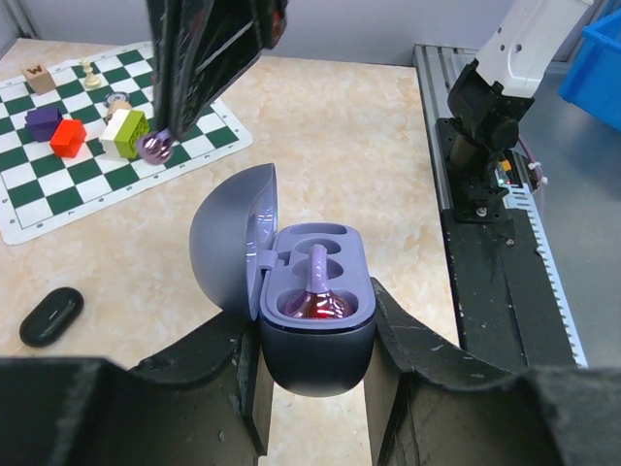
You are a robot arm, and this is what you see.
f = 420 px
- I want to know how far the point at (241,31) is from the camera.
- Roughly 235 mm.
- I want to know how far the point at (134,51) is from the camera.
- Roughly 730 mm.
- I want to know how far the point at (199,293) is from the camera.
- Roughly 469 mm.
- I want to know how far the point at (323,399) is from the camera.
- Roughly 409 mm.
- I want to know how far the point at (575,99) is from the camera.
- Roughly 682 mm.
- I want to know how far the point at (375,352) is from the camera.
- Roughly 95 mm.
